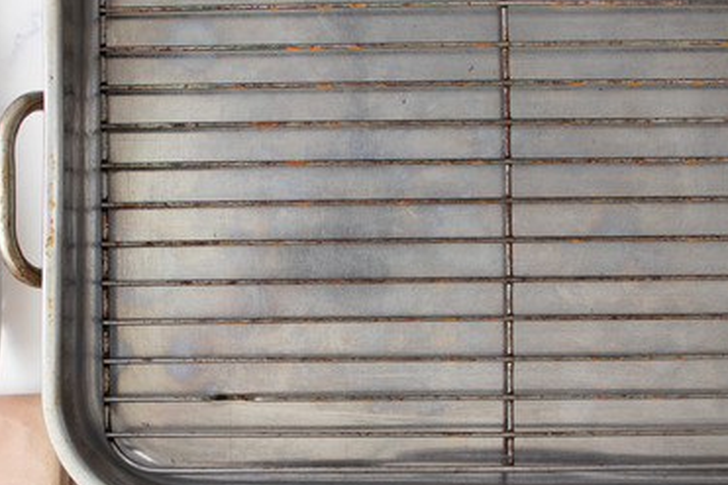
The range from the camera to the roasting pan handle @ [6, 187] is 447 millimetres.
